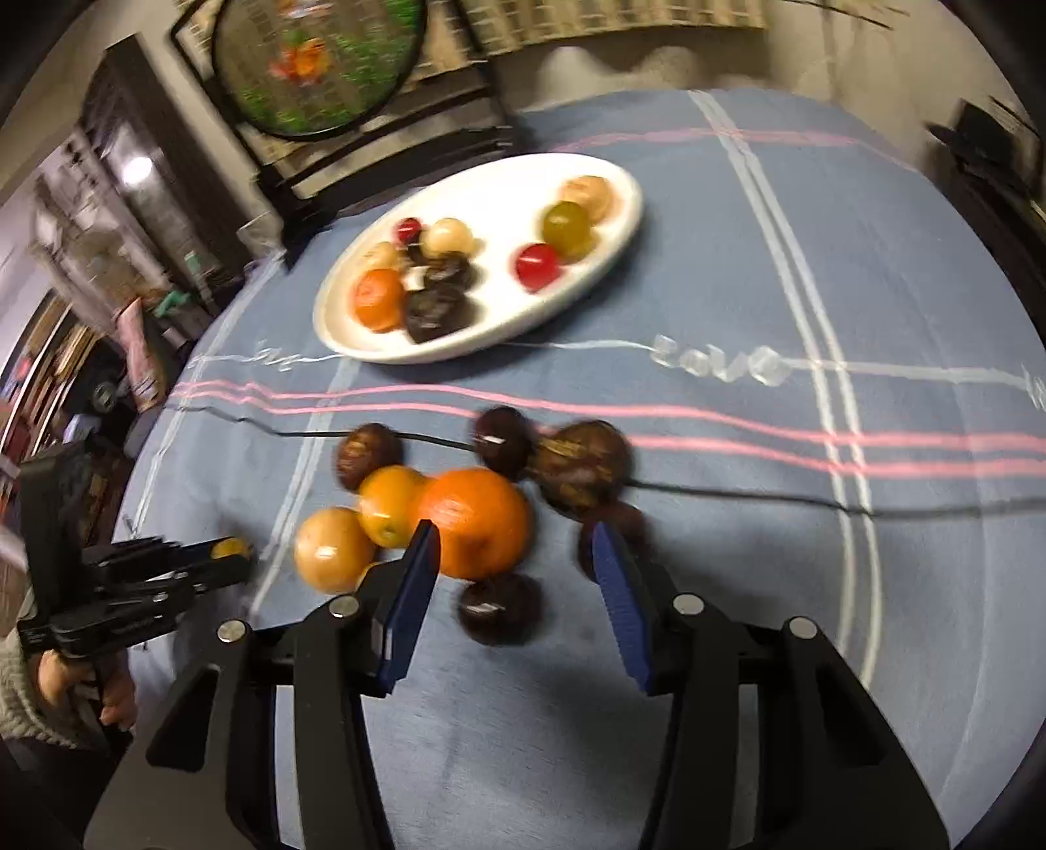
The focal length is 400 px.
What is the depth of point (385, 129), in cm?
35.4
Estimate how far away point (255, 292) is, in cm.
45.9
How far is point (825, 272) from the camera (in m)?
0.172
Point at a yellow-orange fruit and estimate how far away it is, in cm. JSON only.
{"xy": [388, 514], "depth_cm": 16.1}
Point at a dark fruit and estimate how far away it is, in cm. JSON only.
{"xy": [499, 608], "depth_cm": 13.7}
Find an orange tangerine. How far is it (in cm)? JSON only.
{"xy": [473, 523], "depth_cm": 14.1}
